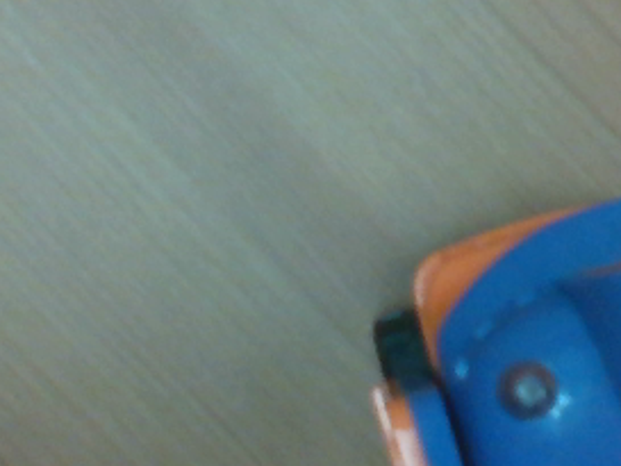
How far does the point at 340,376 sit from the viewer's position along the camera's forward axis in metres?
0.202

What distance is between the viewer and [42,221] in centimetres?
20.3

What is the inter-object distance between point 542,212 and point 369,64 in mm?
33

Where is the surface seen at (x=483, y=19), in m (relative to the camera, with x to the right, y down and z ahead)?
(0.025, -0.031, 0.201)

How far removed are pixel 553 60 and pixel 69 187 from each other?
0.074 meters

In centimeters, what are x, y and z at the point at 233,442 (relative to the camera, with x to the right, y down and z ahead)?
(-1.1, 3.0, 20.3)

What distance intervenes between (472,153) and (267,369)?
0.142 feet

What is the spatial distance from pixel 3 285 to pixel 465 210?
0.068 metres

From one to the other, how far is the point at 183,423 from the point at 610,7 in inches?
3.42

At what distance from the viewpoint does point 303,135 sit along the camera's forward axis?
20.2 centimetres

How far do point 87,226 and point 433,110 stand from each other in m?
0.054

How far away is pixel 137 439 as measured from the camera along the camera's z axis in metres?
0.203

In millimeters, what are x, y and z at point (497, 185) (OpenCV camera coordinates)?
(27, -7, 201)

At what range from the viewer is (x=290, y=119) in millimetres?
202

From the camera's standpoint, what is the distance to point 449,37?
0.201 metres

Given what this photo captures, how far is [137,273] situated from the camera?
0.666 ft

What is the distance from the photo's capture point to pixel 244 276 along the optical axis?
20.2 cm

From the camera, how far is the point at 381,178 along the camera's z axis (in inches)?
7.93
